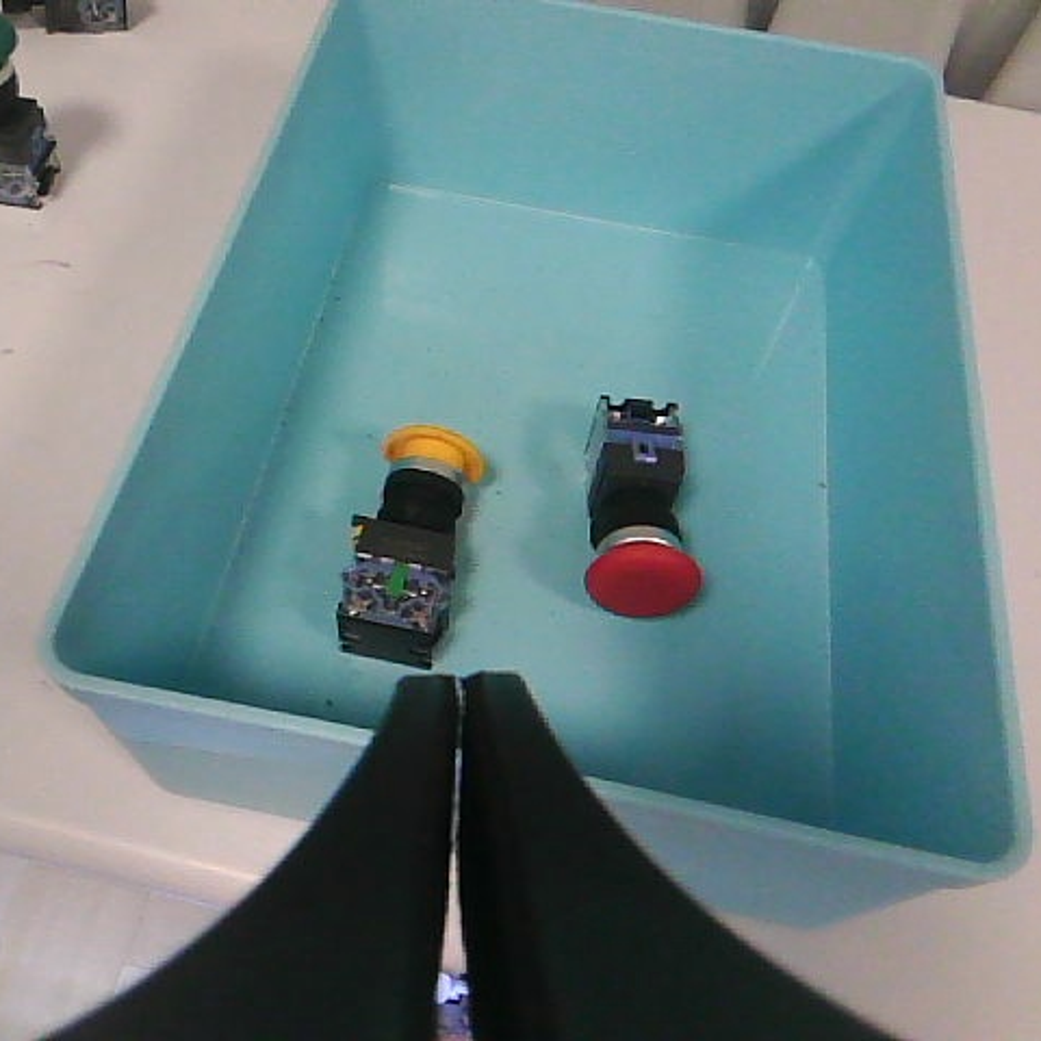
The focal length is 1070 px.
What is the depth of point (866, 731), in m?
0.333
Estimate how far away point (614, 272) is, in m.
0.478
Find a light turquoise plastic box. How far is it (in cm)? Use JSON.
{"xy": [521, 211], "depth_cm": 49.6}
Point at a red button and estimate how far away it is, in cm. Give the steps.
Pixel: (638, 580)
Endpoints: (586, 580), (701, 580)
Apparent span = 701 - 586 = 115 px
Physical span ≈ 3.8 cm
Depth = focal length · physical span / apparent span = 1070 · 3.8 / 115 = 35.4 cm
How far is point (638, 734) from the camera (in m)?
0.357
